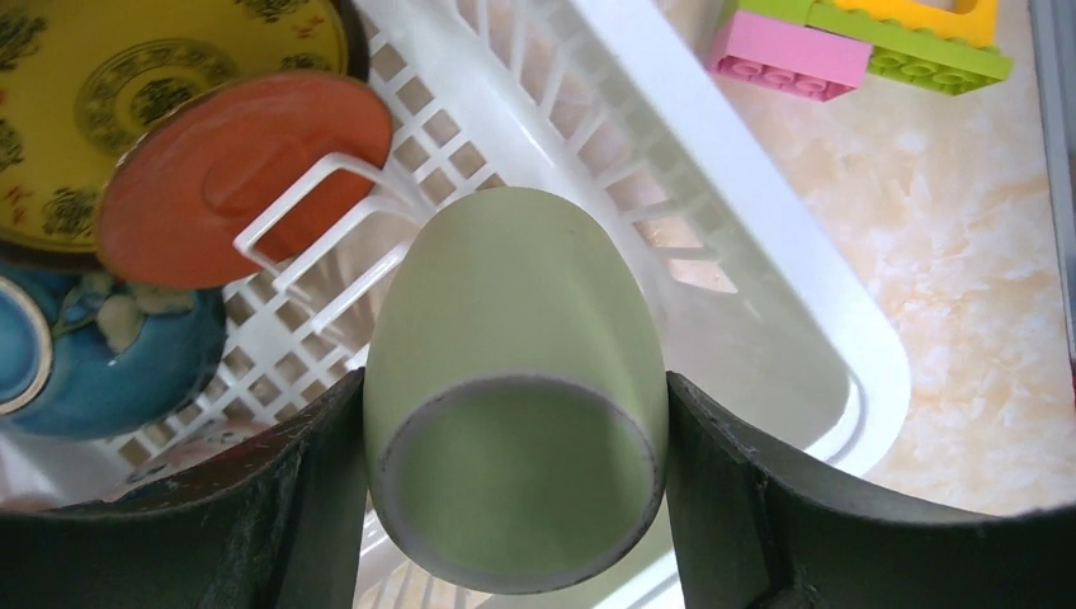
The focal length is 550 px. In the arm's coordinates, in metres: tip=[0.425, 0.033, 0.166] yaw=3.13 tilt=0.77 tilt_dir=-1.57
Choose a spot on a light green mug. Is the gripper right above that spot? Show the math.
Light green mug: pixel (517, 415)
Where the gripper would land: (523, 383)
Gap right in the picture ≈ 0.001 m
Gap up in the picture ≈ 0.006 m, after correcting for the viewing angle (in raw pixels, the point is below the landing spot)
Picture right, in the arm's axes = (cos(yaw), sin(yaw)) = (cos(3.13), sin(3.13)) = (-1.000, 0.012)
Picture up, in the arm's axes = (-sin(yaw), cos(yaw)) = (-0.012, -1.000)
Move = gap right × picture right + gap up × picture up = 0.001 × (-1.000, 0.012) + 0.006 × (-0.012, -1.000) = (-0.001, -0.006) m
New position = tip + move = (0.425, 0.033) + (-0.001, -0.006) = (0.424, 0.027) m
Distance to move = √((-0.001)² + (-0.006)²) = 0.006 m
Lined up (within 0.02 m)? 0.006 < 0.02, so yes
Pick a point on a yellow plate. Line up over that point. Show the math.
Yellow plate: pixel (105, 60)
Where the gripper would land: (523, 383)
Gap right in the picture ≈ -0.131 m
Gap up in the picture ≈ 0.093 m
Picture right, in the arm's axes = (cos(yaw), sin(yaw)) = (cos(3.13), sin(3.13)) = (-1.000, 0.012)
Picture up, in the arm's axes = (-sin(yaw), cos(yaw)) = (-0.012, -1.000)
Move = gap right × picture right + gap up × picture up = -0.131 × (-1.000, 0.012) + 0.093 × (-0.012, -1.000) = (0.130, -0.095) m
New position = tip + move = (0.425, 0.033) + (0.130, -0.095) = (0.555, -0.062) m
Distance to move = √(0.130² + (-0.095)²) = 0.161 m
Already lined up (within 0.02 m)? 0.161 ≥ 0.02, so no
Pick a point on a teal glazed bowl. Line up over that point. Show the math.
Teal glazed bowl: pixel (109, 343)
Where the gripper would land: (523, 383)
Gap right in the picture ≈ -0.177 m
Gap up in the picture ≈ -0.004 m
Picture right, in the arm's axes = (cos(yaw), sin(yaw)) = (cos(3.13), sin(3.13)) = (-1.000, 0.012)
Picture up, in the arm's axes = (-sin(yaw), cos(yaw)) = (-0.012, -1.000)
Move = gap right × picture right + gap up × picture up = -0.177 × (-1.000, 0.012) + (-0.004) × (-0.012, -1.000) = (0.177, 0.002) m
New position = tip + move = (0.425, 0.033) + (0.177, 0.002) = (0.602, 0.035) m
Distance to move = √(0.177² + 0.002²) = 0.177 m
Already lined up (within 0.02 m)? 0.177 ≥ 0.02, so no
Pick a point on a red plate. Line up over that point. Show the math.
Red plate: pixel (226, 152)
Where the gripper would land: (523, 383)
Gap right in the picture ≈ -0.107 m
Gap up in the picture ≈ 0.070 m
Picture right, in the arm's axes = (cos(yaw), sin(yaw)) = (cos(3.13), sin(3.13)) = (-1.000, 0.012)
Picture up, in the arm's axes = (-sin(yaw), cos(yaw)) = (-0.012, -1.000)
Move = gap right × picture right + gap up × picture up = -0.107 × (-1.000, 0.012) + 0.070 × (-0.012, -1.000) = (0.106, -0.071) m
New position = tip + move = (0.425, 0.033) + (0.106, -0.071) = (0.531, -0.038) m
Distance to move = √(0.106² + (-0.071)²) = 0.128 m
Already lined up (within 0.02 m)? 0.128 ≥ 0.02, so no
